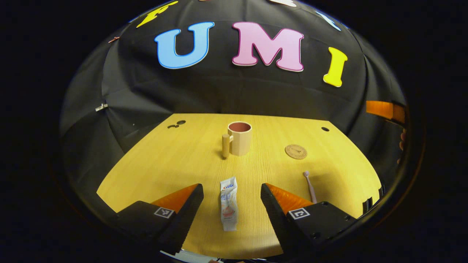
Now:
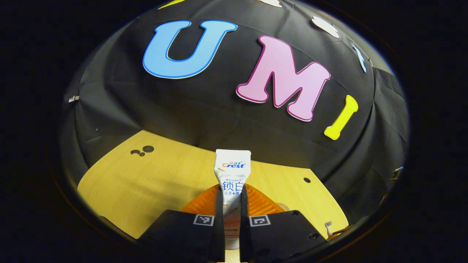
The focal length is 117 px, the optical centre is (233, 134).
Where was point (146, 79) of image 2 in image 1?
[165, 74]
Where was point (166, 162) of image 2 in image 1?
[197, 126]
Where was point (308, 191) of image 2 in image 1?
[326, 137]
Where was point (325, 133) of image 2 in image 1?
[325, 80]
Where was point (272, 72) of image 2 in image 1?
[252, 43]
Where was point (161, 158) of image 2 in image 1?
[191, 126]
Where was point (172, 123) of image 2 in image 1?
[195, 98]
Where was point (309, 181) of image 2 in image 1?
[327, 130]
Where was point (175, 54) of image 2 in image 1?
[182, 51]
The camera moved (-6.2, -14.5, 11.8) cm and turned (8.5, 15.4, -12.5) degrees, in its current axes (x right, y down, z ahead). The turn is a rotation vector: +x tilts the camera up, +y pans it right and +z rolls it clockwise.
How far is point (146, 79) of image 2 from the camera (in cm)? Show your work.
In image 1: (165, 74)
Lens distortion: too large to triangulate
Estimated depth ≈ 31.6 cm
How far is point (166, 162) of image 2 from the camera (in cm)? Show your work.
In image 1: (197, 126)
Lens distortion: too large to triangulate
Estimated depth ≈ 38.3 cm
